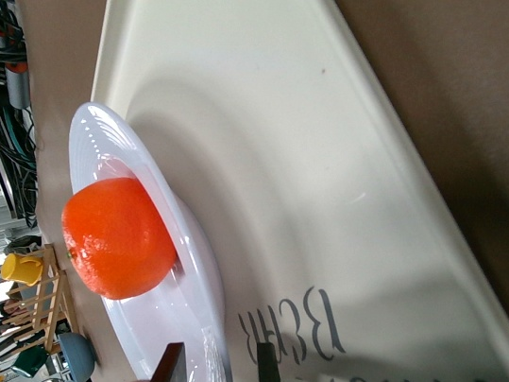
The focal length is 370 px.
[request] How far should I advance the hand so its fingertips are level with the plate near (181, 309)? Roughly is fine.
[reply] That'd be 4 inches.
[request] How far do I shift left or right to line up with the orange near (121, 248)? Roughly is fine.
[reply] Should be 2 inches left.
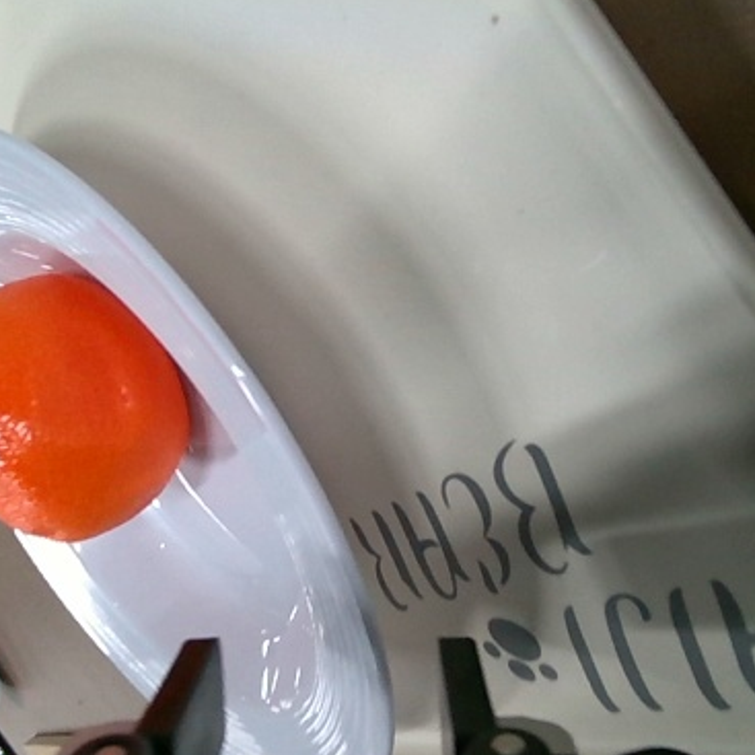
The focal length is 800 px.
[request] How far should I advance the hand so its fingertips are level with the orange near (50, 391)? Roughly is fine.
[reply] That'd be 2 inches.
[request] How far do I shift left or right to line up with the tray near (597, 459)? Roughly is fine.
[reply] Should be 2 inches right.
